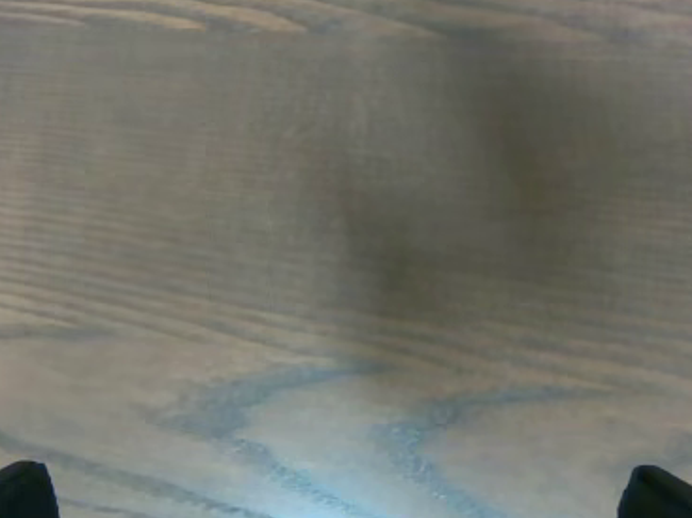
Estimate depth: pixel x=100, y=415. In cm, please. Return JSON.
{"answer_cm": 30.4}

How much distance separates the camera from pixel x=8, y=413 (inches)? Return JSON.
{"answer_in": 12.2}

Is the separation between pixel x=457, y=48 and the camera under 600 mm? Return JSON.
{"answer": true}

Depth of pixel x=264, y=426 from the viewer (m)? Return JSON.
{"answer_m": 0.294}

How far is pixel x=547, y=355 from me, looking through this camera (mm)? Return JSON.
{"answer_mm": 288}

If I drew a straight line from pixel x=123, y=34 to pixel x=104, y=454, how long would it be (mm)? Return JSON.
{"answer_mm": 238}

